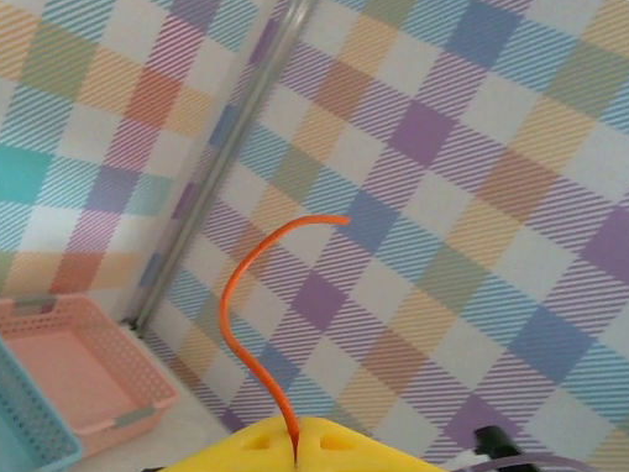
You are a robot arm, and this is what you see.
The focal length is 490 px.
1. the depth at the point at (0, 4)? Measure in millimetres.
Looks like 561 mm.
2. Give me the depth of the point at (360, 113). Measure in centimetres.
88.7 cm.
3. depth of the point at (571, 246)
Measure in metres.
The point at (571, 246) sits about 0.729 m away.
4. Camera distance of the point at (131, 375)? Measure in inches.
It's about 32.7 in away.
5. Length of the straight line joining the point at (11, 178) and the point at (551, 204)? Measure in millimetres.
The distance is about 795 mm.
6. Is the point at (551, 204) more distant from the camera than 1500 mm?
no
